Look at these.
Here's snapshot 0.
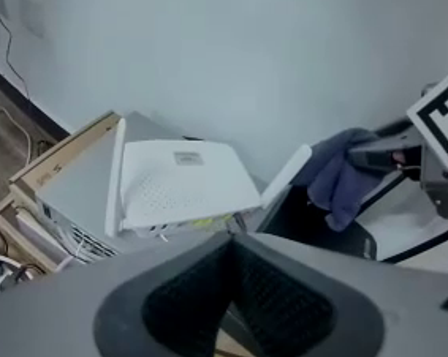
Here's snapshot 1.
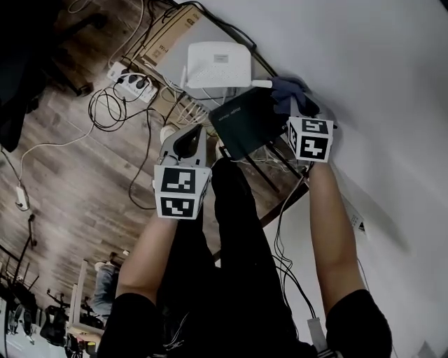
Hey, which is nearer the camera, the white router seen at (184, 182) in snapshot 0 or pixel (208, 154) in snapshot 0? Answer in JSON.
{"answer": "white router seen at (184, 182) in snapshot 0"}
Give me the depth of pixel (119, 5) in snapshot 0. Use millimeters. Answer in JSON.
{"answer_mm": 323}
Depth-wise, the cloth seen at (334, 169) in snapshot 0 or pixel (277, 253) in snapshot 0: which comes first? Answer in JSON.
{"answer": "pixel (277, 253) in snapshot 0"}
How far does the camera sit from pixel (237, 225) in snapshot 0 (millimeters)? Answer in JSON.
{"answer_mm": 311}
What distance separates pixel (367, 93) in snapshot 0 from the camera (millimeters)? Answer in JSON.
{"answer_mm": 303}
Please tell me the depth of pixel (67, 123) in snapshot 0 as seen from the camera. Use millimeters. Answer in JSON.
{"answer_mm": 589}
